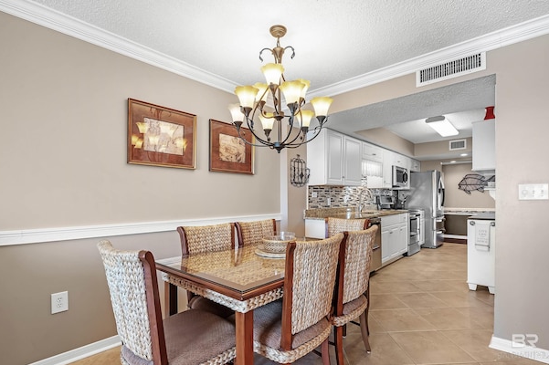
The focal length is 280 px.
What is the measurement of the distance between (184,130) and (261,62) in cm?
99

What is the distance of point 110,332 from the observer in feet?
7.30

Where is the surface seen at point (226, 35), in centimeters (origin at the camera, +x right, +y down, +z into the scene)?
(-37, -116, 219)

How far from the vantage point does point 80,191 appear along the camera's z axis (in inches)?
82.6

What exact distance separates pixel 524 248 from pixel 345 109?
200 centimetres

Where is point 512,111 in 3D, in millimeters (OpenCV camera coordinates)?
(1826, -545, 2090)

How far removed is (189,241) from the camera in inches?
79.8

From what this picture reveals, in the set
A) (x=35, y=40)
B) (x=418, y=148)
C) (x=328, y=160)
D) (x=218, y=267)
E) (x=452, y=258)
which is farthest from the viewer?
(x=418, y=148)

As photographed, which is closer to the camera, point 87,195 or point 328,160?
point 87,195

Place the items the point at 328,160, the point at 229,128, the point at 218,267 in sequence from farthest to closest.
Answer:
the point at 328,160 → the point at 229,128 → the point at 218,267

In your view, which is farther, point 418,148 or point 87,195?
point 418,148

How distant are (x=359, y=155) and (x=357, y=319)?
9.43 ft

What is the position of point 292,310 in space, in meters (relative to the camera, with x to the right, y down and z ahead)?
(0.09, 0.61, 1.34)

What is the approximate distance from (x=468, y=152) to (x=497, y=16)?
5050 millimetres

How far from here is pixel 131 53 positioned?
2.36 meters

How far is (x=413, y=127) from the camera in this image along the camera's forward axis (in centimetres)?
522

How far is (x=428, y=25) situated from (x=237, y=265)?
2.19m

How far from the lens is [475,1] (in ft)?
5.81

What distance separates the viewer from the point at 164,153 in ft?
8.40

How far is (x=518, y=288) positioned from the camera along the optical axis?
2040mm

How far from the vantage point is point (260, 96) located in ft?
6.92

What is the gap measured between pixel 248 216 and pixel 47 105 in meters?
2.07

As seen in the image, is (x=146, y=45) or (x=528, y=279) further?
(x=146, y=45)
